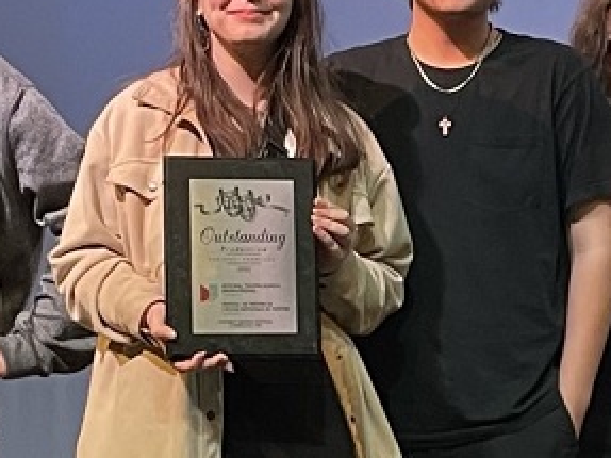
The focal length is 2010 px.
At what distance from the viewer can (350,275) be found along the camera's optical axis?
247 centimetres

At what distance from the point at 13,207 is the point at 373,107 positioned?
0.52 metres

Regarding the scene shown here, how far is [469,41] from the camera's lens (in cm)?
279

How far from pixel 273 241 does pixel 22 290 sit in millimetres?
623

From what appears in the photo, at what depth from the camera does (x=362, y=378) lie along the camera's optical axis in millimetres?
2515

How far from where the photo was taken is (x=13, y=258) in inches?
113

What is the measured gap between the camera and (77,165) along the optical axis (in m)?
2.81

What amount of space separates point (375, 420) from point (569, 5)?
3.65m

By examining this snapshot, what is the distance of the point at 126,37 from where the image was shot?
641 centimetres

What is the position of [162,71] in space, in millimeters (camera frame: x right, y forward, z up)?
(-181, 2596, 201)

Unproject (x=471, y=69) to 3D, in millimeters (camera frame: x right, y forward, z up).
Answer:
(229, 2774, 220)

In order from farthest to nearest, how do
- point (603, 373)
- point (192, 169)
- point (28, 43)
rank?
1. point (28, 43)
2. point (603, 373)
3. point (192, 169)

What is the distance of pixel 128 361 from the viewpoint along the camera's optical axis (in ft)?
8.10

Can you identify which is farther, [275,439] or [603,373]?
[603,373]

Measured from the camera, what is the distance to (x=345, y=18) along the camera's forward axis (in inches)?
244

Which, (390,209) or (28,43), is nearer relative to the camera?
(390,209)

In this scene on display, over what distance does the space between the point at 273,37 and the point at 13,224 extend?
53cm

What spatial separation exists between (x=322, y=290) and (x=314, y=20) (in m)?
0.35

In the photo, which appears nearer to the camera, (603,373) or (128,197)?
(128,197)

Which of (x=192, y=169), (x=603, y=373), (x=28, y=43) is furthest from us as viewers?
(x=28, y=43)

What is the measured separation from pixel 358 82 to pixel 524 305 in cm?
39

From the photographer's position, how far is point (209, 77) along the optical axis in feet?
8.32

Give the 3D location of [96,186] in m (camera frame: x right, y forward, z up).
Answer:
(-0.26, 2.52, 0.05)
